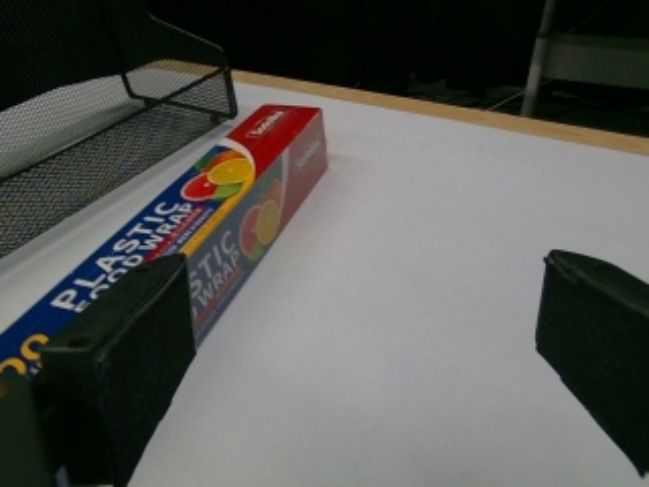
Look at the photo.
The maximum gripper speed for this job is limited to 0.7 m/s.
Query: what is distance between the box seen at (203, 230) and the spot at (286, 126)
Result: 12.3cm.
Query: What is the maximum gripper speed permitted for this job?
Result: The maximum permitted gripper speed is 0.7 m/s.
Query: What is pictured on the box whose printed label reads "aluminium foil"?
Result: The label reads plastic food wrap; it pictures fruit.
Query: The spot at (532, 100) is it farther from camera than the spot at (528, 157)? True or false?
Result: True.
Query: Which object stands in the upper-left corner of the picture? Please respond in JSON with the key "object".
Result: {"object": "black mesh organizer"}
Query: What's the camera depth reading for the spot at (408, 76)?
Result: 179.8cm.
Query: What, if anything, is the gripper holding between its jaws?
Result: Nothing; the jaws are open and empty.
Query: In this picture, how far from the camera is the box seen at (203, 230)?
Result: 23.4cm.
